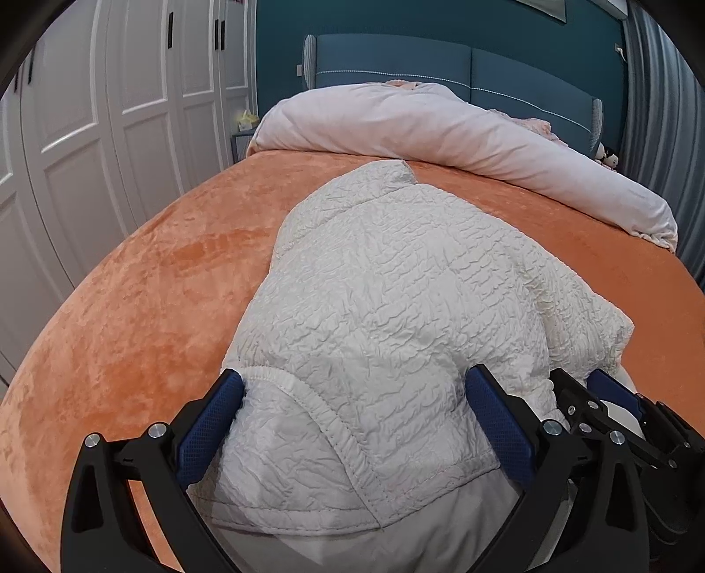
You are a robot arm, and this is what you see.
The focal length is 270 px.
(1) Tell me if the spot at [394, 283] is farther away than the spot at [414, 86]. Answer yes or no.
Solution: no
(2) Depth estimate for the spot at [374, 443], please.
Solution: approximately 9.1 centimeters
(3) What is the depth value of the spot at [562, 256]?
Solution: approximately 36.5 centimeters
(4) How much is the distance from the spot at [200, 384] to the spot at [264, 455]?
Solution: approximately 14.3 centimeters
